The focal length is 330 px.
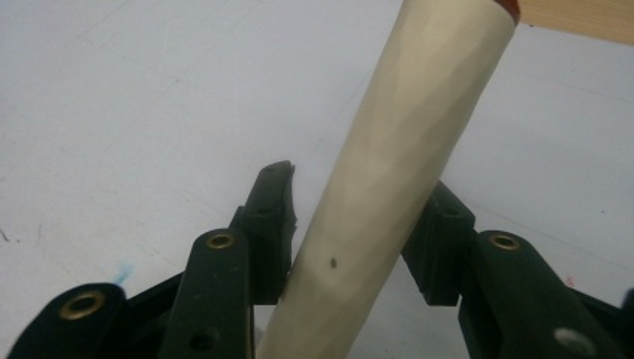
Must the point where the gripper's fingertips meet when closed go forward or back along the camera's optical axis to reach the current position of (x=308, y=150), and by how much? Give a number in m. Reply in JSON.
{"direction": "forward", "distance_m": 0.077}

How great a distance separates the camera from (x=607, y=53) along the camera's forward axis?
20.1 centimetres

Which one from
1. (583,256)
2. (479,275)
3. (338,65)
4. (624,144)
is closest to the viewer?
(479,275)

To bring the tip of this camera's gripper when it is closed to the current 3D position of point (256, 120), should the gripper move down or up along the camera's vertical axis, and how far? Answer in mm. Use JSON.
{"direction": "up", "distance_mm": 44}

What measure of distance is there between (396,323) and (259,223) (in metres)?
0.093

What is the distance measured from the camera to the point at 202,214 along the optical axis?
175 millimetres

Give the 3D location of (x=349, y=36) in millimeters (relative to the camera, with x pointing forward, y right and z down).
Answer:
(237, 24, -104)

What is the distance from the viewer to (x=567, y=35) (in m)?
0.213

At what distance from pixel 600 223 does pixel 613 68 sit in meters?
0.110

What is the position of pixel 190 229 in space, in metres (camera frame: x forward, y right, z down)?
(0.171, -0.066, 0.027)

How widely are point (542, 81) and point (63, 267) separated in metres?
0.291

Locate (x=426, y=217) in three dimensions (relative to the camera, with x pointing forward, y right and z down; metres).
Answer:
(0.082, 0.028, 0.010)

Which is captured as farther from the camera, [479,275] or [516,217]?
[516,217]

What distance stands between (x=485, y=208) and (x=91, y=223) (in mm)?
209

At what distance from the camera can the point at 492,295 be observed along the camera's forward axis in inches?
2.40

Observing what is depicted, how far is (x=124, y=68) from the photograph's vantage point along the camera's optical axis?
0.809 feet

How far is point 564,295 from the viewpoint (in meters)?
0.055

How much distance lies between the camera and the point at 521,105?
7.45 inches

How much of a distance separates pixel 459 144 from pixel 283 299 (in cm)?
13.9

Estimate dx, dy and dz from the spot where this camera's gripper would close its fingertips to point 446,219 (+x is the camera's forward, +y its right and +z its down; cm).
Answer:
(-3.8, 2.1, 0.3)

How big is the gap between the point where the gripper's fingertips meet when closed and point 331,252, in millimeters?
36

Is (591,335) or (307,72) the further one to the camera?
(307,72)

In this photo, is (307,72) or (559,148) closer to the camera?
(559,148)

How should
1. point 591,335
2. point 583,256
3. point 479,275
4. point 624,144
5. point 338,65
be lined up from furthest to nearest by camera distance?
point 338,65 → point 624,144 → point 583,256 → point 479,275 → point 591,335

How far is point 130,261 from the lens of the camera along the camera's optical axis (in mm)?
166

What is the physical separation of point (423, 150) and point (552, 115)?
6.29 inches

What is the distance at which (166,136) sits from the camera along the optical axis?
0.677 ft
